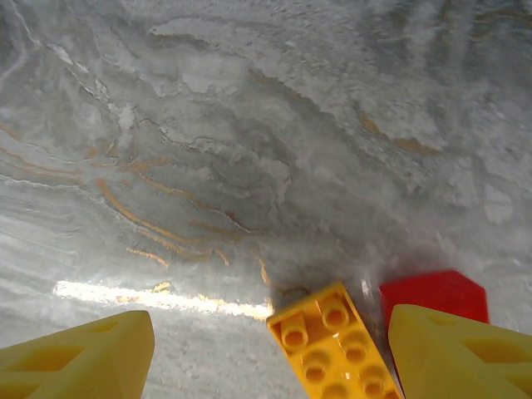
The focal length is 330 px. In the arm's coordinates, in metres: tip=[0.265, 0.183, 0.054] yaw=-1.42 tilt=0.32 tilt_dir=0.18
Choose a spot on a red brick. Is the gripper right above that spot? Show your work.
Red brick: pixel (436, 295)
Where the gripper would land: (271, 274)
Error right in the image ≈ 0.060 m
Error up in the image ≈ -0.003 m
Image right, in the arm's axes = (cos(yaw), sin(yaw)) = (cos(-1.42), sin(-1.42)) = (0.150, -0.989)
Image up, in the arm's axes = (-sin(yaw), cos(yaw)) = (0.989, 0.150)
Move = error right * image right + error up * image up = 0.060 * (0.150, -0.989) + (-0.003) * (0.989, 0.150) = (0.006, -0.060) m
Goal = tip + move = (0.265, 0.183) + (0.006, -0.060) = (0.271, 0.123) m
Length of the move = sqrt(0.006^2 + (-0.060)^2) = 0.060 m
Lined up (within 0.02 m)? 0.060 >= 0.02, so no
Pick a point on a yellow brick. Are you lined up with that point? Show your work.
Yellow brick: pixel (327, 341)
Where the gripper would land: (271, 274)
Error right in the image ≈ 0.020 m
Error up in the image ≈ -0.019 m
Image right, in the arm's axes = (cos(yaw), sin(yaw)) = (cos(-1.42), sin(-1.42)) = (0.150, -0.989)
Image up, in the arm's axes = (-sin(yaw), cos(yaw)) = (0.989, 0.150)
Move = error right * image right + error up * image up = 0.020 * (0.150, -0.989) + (-0.019) * (0.989, 0.150) = (-0.016, -0.023) m
Goal = tip + move = (0.265, 0.183) + (-0.016, -0.023) = (0.249, 0.160) m
Length of the move = sqrt((-0.016)^2 + (-0.023)^2) = 0.028 m
Lined up (within 0.02 m)? 0.028 >= 0.02, so no
